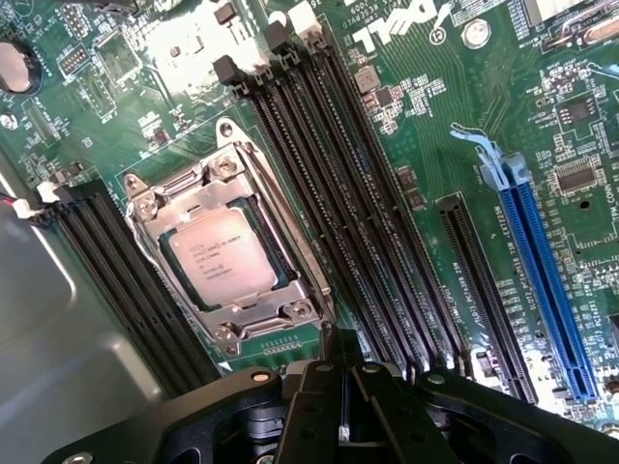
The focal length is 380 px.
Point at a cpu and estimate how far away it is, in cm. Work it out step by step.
Position in the image: (224, 262)
Edge pixels: (199, 217), (245, 297)
Size in pixels = sqrt((245 - 199)**2 + (297 - 217)**2) = 92 px
True size ~ 4.1 cm
Depth = focal length * true size / size in pixels = 380 * 4.1 / 92 = 16.9 cm
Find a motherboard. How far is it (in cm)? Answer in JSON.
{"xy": [426, 107], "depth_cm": 13.1}
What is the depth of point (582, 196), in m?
0.13
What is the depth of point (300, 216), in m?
0.16
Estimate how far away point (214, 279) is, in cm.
17.4
